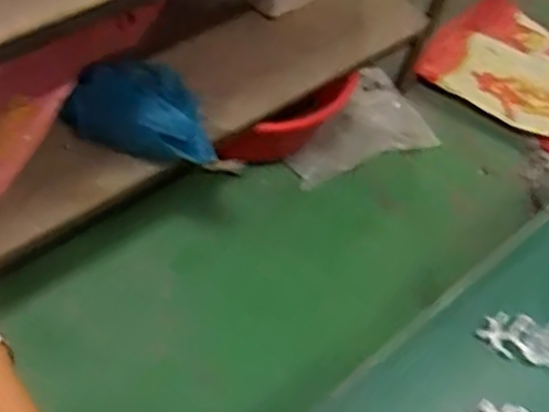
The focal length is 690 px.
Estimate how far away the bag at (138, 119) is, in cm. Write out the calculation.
Endpoints: (60, 115), (211, 142)
Physical span ≈ 26.7 cm
Span in pixels = √((211 - 60)² + (142 - 115)²) = 153 px
Distance from the camera = focal length × physical span / span in pixels = 690 × 26.7 / 153 = 120.4 cm
